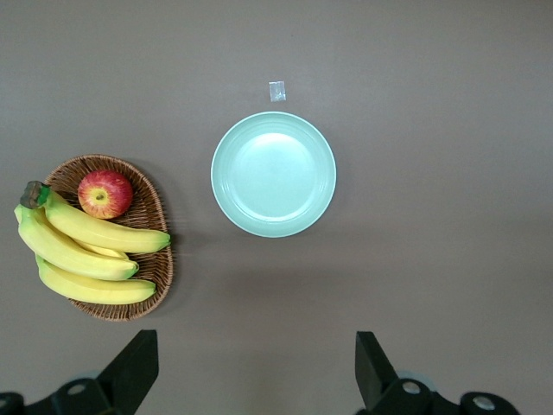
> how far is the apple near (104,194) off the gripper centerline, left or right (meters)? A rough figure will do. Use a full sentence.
Lining my fingers up with the apple near (104,194) takes a sideways move of 0.25 meters to the left.
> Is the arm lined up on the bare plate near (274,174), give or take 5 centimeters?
No.
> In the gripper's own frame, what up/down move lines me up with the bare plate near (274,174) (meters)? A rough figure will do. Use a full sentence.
For the arm to point straight at the bare plate near (274,174), its up/down shift in the gripper frame is 0.09 meters up.
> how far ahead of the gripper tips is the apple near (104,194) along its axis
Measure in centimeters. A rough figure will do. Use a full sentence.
Depth-wise, along the approach, the apple near (104,194) lies in front of the fingers by 34 centimeters.
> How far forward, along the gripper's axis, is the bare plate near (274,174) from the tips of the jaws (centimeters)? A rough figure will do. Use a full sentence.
The approach-axis offset between the TCP and the bare plate near (274,174) is 39 centimeters.
